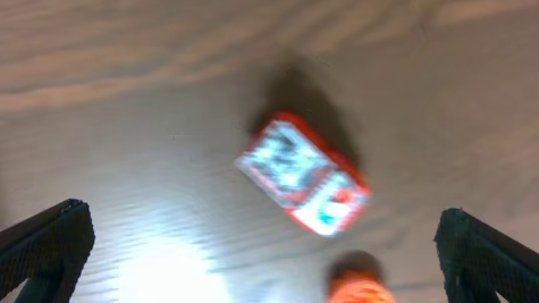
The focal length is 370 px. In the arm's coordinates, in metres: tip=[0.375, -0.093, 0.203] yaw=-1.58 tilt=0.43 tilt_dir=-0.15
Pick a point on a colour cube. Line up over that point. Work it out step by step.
Colour cube: at (291, 162)
Going straight down, the gripper lands at: (248, 151)
Gap right in the picture ≈ 0.028 m
Gap up in the picture ≈ -0.008 m
Picture right, in the arm's axes = (cos(yaw), sin(yaw)) = (cos(-1.58), sin(-1.58)) = (-0.009, -1.000)
Picture up, in the arm's axes = (-sin(yaw), cos(yaw)) = (1.000, -0.009)
Move = gap right × picture right + gap up × picture up = 0.028 × (-0.009, -1.000) + (-0.008) × (1.000, -0.009) = (-0.008, -0.028) m
Target = tip + move = (0.375, -0.093) + (-0.008, -0.028) = (0.367, -0.121) m
Distance to move = √((-0.008)² + (-0.028)²) = 0.029 m
Already lined up (within 0.02 m)? 0.029 ≥ 0.02, so no
